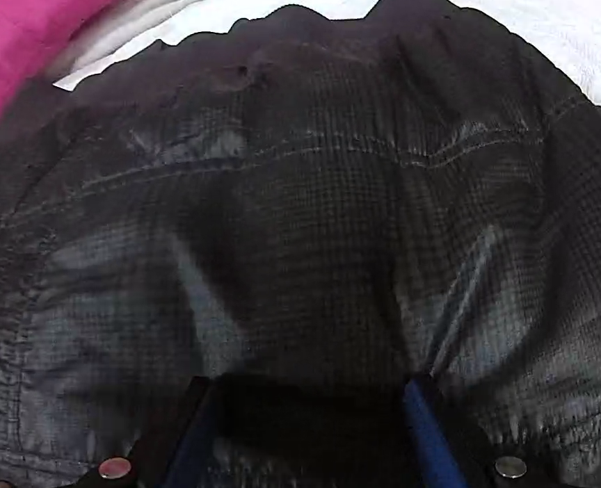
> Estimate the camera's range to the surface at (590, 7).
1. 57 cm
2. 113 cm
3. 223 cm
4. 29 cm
4.
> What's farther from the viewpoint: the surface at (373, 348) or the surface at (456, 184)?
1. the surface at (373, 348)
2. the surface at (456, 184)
2.
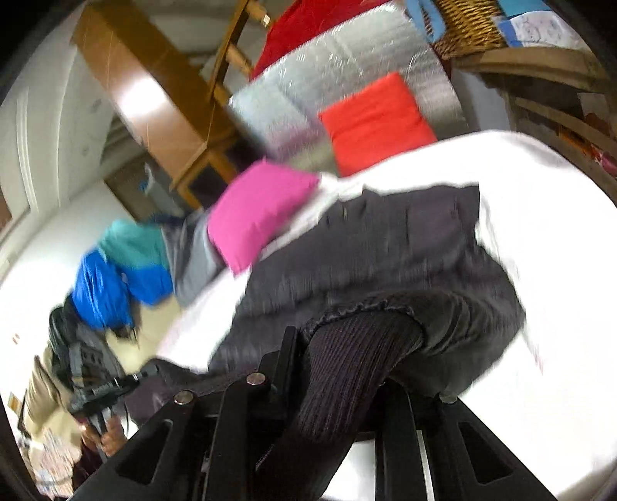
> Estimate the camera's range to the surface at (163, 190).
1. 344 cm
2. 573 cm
1.
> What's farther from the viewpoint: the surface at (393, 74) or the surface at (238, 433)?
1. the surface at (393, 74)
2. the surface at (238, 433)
1.
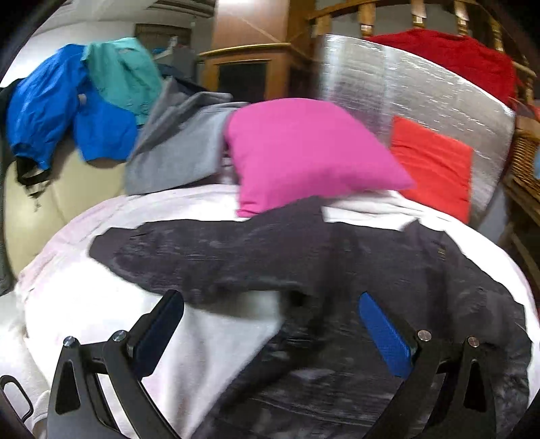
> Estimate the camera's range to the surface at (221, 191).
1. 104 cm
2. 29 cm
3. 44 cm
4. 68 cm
3.
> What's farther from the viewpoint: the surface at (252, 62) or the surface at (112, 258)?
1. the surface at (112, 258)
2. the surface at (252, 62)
2.
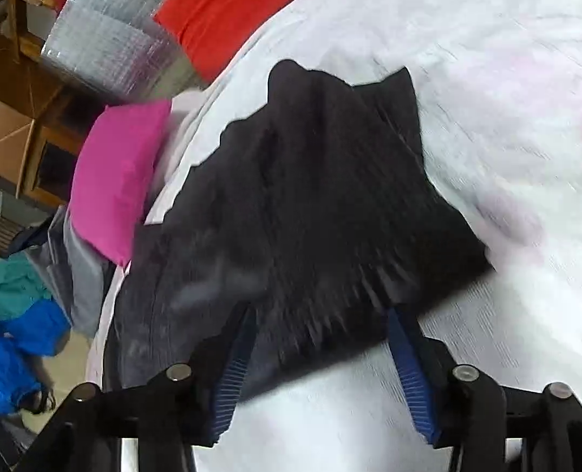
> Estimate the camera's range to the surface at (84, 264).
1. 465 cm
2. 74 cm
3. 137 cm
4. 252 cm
2.
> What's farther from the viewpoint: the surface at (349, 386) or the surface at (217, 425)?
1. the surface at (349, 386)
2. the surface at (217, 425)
1.
